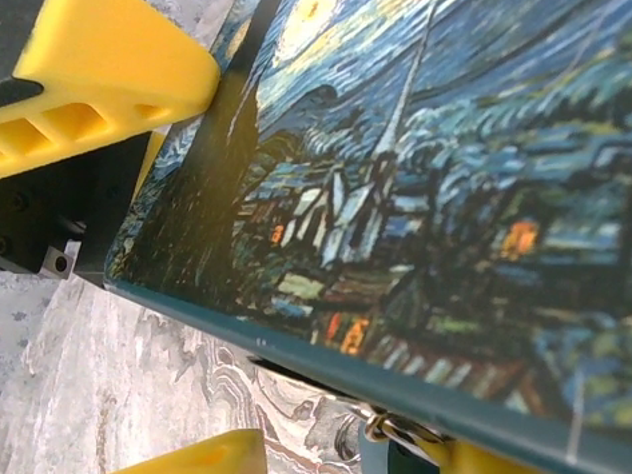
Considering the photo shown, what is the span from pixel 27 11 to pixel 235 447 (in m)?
0.095

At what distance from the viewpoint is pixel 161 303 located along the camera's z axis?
9.3 cm

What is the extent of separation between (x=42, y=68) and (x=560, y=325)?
0.347 feet

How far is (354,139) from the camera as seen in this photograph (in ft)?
0.210

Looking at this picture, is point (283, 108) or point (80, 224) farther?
point (80, 224)

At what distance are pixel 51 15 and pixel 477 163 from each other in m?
0.100

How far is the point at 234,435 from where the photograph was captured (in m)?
0.086

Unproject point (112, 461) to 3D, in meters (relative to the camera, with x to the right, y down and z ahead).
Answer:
(-0.102, 0.114, 0.265)

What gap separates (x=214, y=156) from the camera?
104 millimetres

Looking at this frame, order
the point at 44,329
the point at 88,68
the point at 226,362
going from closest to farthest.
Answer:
the point at 88,68
the point at 226,362
the point at 44,329

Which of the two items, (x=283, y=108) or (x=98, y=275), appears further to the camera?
(x=98, y=275)

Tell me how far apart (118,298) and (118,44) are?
0.995ft

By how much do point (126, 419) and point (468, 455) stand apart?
9.56 inches

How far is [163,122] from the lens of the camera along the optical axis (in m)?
0.125

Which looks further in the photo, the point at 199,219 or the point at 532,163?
the point at 199,219

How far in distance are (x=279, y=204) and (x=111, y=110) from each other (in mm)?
64

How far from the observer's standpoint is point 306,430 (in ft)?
0.530

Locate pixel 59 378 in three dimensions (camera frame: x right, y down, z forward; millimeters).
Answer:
(-198, 110, 409)

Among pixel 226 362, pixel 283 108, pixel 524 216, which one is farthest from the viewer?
pixel 226 362

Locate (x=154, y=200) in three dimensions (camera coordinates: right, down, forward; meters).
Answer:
(-0.037, -0.008, 0.122)

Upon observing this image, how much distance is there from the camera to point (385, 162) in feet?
0.184

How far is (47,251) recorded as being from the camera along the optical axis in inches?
7.17

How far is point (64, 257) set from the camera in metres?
0.193
